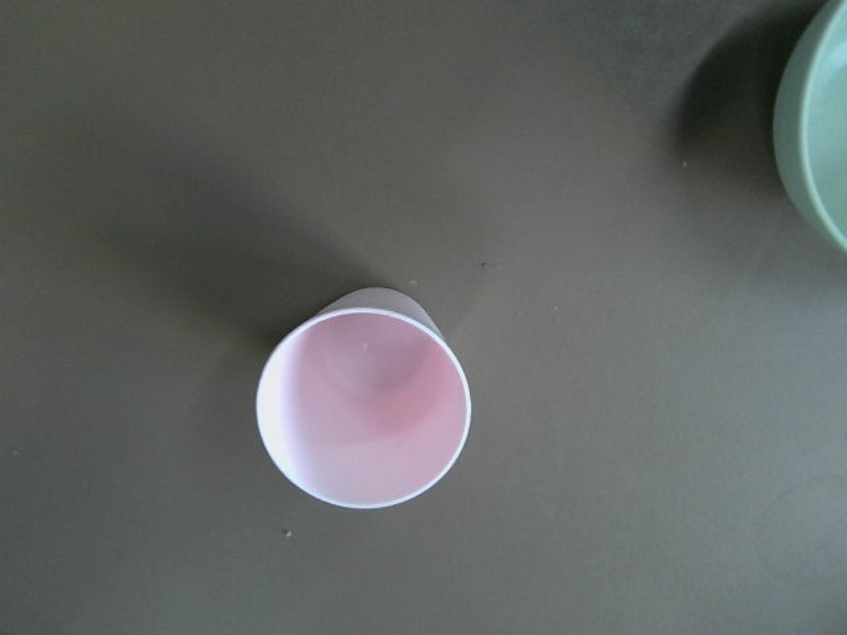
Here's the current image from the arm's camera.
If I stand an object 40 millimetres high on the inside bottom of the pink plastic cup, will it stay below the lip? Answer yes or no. Yes
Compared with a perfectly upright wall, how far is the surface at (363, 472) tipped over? 19 deg
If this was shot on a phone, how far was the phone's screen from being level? 15 deg
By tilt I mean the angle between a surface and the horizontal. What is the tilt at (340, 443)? 79 deg
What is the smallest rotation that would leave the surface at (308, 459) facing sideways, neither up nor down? 20 deg
